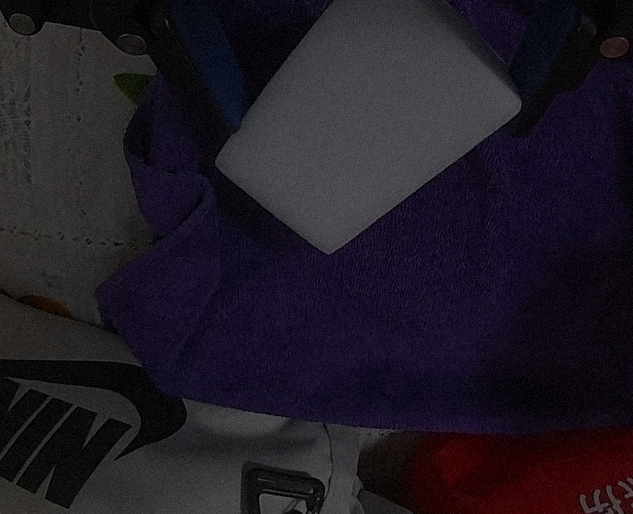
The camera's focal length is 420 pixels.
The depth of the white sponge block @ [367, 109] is 9.9 cm.
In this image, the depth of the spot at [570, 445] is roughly 19.5 cm.
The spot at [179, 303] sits 14.9 cm from the camera.
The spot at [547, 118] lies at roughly 14.1 cm from the camera.
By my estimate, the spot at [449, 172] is 15.3 cm from the camera.
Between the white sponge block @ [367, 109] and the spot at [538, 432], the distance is 21.2 cm.
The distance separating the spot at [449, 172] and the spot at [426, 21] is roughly 8.0 cm.
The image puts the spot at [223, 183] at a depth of 15.0 cm.
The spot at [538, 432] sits 20.5 cm from the camera.
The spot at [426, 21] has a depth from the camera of 8.1 cm.
